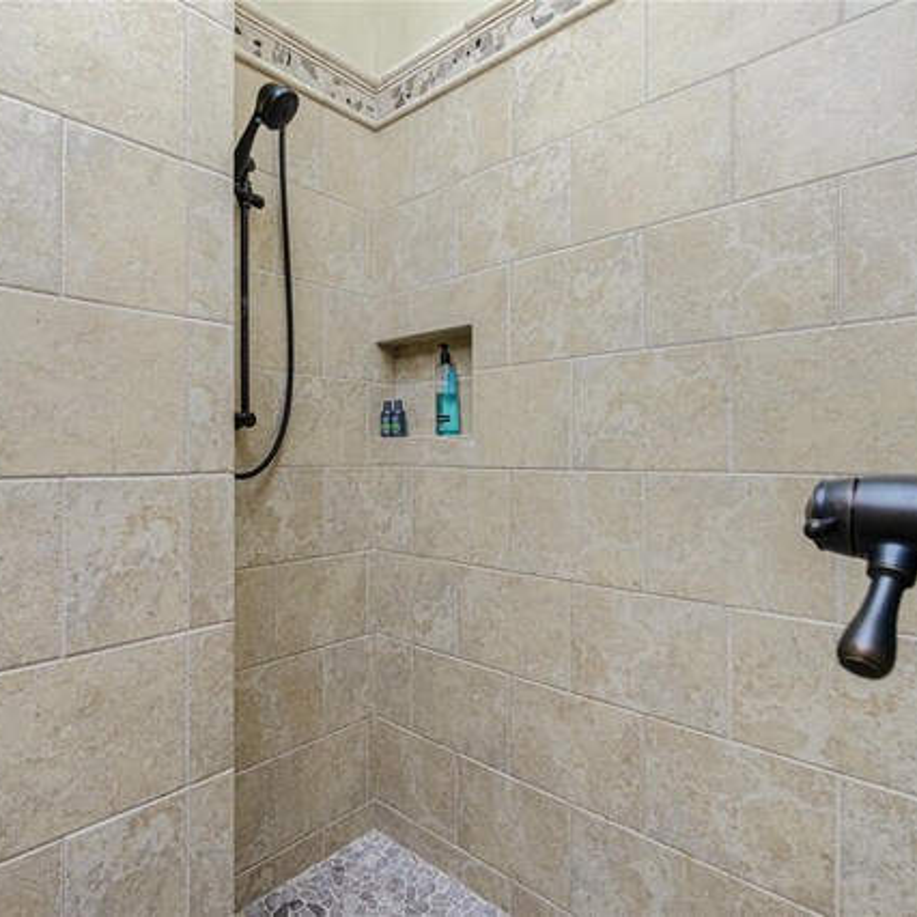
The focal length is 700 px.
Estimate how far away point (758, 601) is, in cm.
106.0
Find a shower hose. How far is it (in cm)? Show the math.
Position in the image: (287, 308)
Edge pixels: (265, 468), (287, 132)
Size in pixels = √((287 - 265)² + (468 - 132)²) = 337 px
True size ≈ 68.3 cm
Distance from the camera = focal length · true size / size in pixels = 700 · 68.3 / 337 = 141.9 cm
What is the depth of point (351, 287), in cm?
158.7
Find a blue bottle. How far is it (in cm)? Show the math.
Position in the image: (448, 397)
Edge pixels: (446, 345), (448, 435)
Size in pixels = √((448 - 446)² + (435 - 345)²) = 90 px
True size ≈ 19.4 cm
Distance from the camera = focal length · true size / size in pixels = 700 · 19.4 / 90 = 150.9 cm
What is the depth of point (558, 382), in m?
1.283
